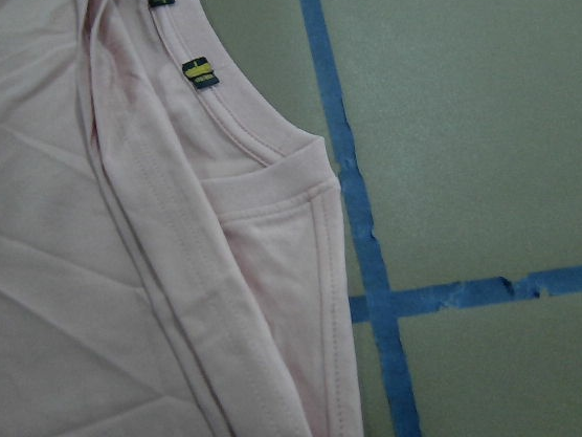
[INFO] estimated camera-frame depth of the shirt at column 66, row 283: 7.1 inches
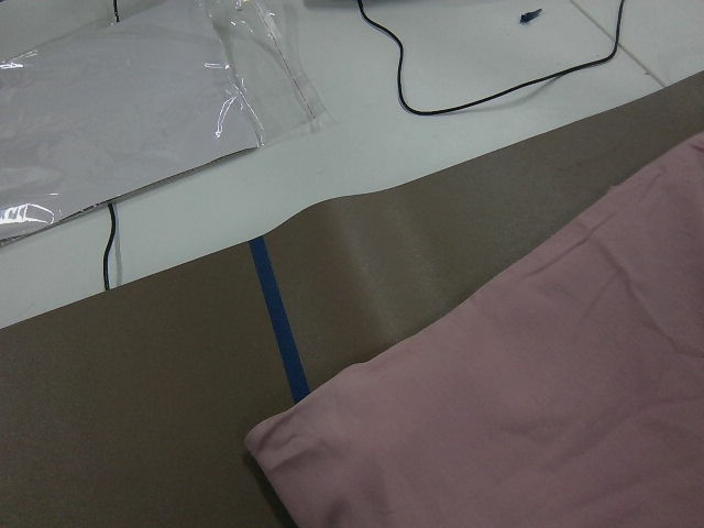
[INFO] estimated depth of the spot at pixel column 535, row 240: 12.2 inches
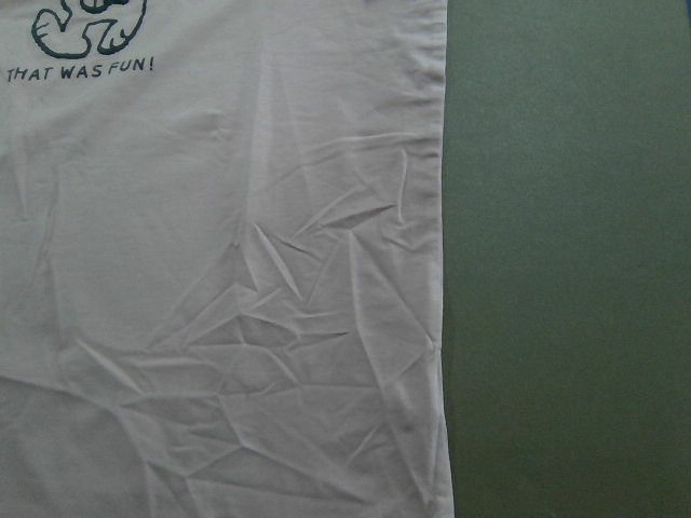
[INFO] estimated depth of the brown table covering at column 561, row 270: 10.1 inches
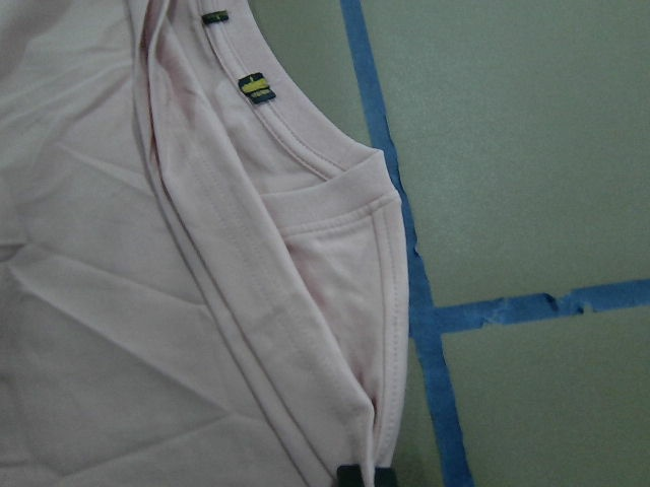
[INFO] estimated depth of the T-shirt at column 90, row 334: 6.8 inches
